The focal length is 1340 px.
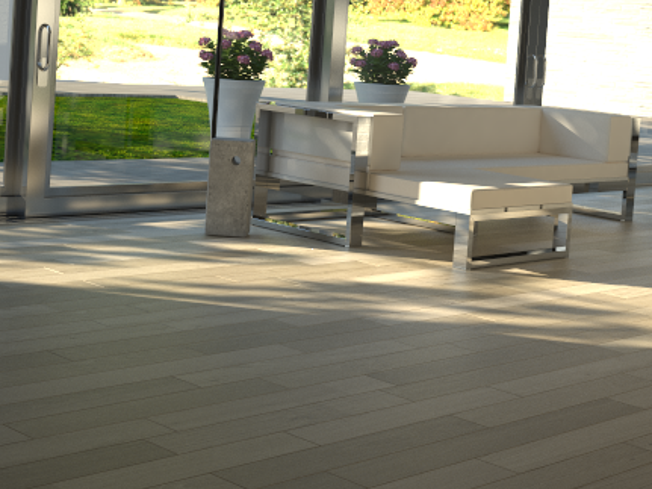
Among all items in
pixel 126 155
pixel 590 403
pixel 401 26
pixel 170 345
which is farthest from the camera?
pixel 401 26

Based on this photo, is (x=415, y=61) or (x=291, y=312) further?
(x=415, y=61)

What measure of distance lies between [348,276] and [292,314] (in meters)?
0.84

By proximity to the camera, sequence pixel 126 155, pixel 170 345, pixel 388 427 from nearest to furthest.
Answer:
pixel 388 427 < pixel 170 345 < pixel 126 155

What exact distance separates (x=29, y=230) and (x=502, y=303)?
241cm

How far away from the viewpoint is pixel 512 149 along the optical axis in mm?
8120

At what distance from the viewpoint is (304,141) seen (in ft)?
22.7

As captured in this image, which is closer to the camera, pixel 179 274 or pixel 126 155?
pixel 179 274

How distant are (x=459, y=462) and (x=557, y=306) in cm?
211

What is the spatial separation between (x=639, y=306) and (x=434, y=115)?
241 centimetres

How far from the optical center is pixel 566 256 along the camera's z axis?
6651 millimetres

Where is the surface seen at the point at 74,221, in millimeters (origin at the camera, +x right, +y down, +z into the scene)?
(-1243, -123, 6919)

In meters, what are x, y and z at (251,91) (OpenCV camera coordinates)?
(-0.42, -0.88, 7.74)

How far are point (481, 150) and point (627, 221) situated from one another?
3.40 feet

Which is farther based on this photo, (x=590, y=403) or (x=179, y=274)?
(x=179, y=274)

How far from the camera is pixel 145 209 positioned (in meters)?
7.34

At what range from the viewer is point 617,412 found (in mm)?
3937

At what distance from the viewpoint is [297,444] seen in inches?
139

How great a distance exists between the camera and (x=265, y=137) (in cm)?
709

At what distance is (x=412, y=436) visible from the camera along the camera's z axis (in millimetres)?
3622

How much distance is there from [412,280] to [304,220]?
169 cm

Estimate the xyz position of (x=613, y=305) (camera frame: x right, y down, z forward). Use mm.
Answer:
(1189, 255, 5524)

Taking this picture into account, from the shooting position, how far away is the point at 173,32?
731 cm
